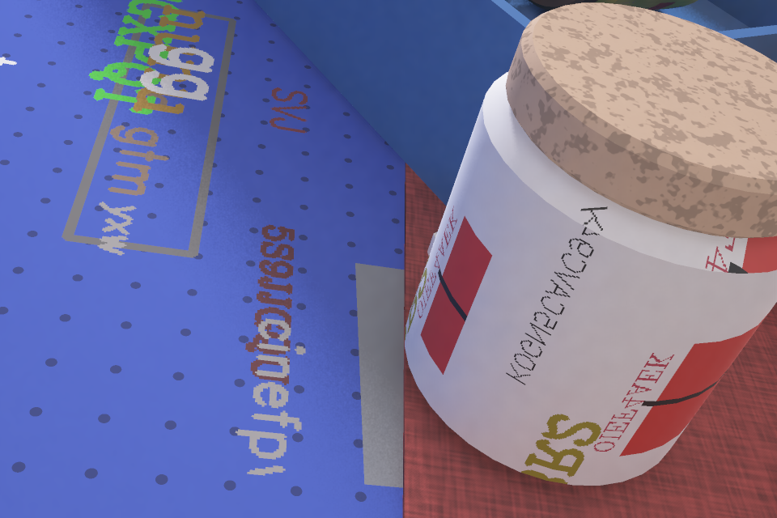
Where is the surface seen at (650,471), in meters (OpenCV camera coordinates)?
(0.073, 0.059, 0.244)

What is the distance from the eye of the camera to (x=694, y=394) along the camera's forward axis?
0.696ft

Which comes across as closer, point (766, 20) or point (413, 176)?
point (413, 176)

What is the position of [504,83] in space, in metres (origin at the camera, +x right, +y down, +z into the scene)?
(0.028, -0.043, 0.212)

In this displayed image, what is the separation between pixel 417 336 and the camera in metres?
0.239

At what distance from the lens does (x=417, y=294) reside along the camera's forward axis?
24.6 cm

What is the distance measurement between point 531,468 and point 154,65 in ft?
0.722

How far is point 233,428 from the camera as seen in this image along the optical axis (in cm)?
22.4

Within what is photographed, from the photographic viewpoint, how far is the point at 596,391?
203 mm

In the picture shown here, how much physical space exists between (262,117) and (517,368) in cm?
17.0

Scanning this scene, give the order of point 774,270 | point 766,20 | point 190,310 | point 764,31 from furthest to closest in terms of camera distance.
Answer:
1. point 766,20
2. point 764,31
3. point 190,310
4. point 774,270

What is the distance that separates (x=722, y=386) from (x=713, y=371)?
78 mm

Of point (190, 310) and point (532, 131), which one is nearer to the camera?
point (532, 131)

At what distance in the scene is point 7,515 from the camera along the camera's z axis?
7.59 inches

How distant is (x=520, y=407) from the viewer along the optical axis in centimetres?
21.3

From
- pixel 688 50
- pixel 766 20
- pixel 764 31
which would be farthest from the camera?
pixel 766 20

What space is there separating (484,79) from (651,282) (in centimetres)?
12.5

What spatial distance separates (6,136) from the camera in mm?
291

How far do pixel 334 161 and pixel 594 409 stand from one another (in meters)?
0.154

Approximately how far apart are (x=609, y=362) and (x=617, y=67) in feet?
0.216

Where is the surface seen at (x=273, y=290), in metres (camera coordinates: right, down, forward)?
(-0.035, 0.009, 0.266)

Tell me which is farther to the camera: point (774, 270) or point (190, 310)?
point (190, 310)

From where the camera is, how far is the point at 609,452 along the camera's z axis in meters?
0.218
